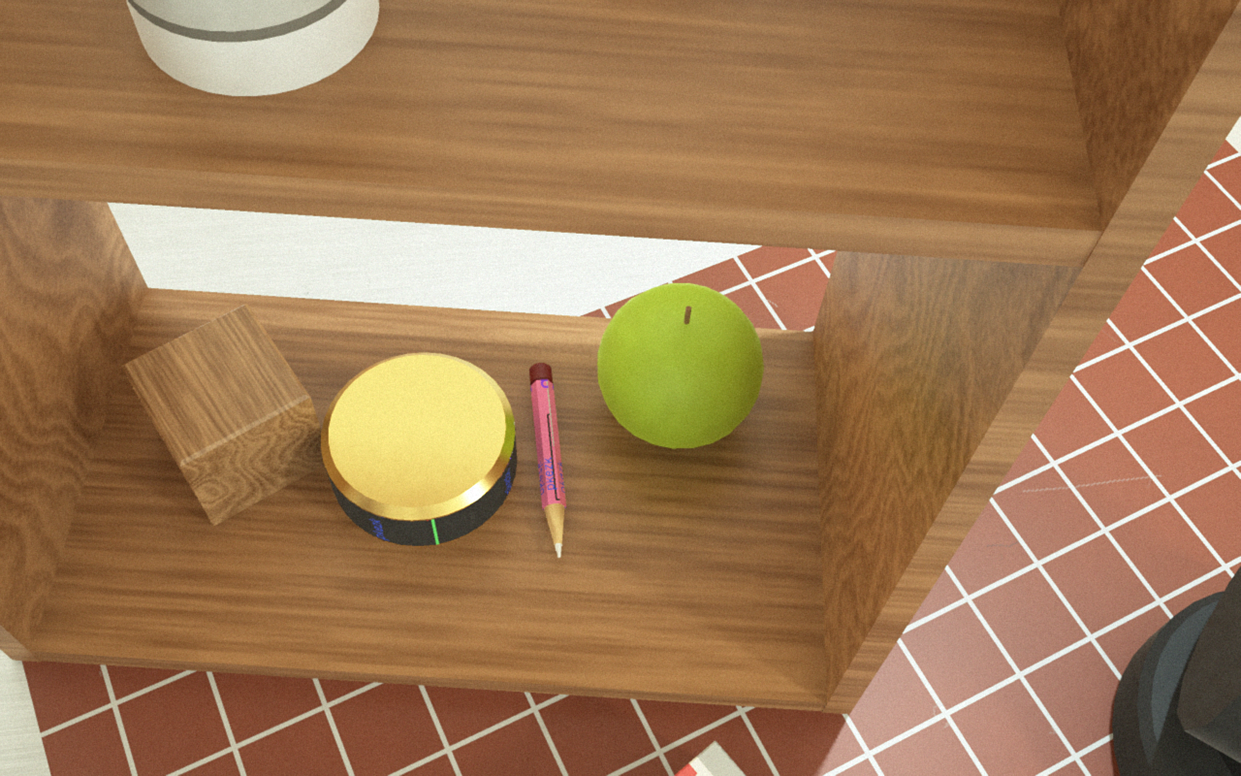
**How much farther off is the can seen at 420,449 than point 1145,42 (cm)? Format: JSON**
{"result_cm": 29.4}

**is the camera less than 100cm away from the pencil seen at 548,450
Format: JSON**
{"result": true}

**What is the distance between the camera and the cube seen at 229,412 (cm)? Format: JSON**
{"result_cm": 50.7}

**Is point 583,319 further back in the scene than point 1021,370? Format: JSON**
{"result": true}

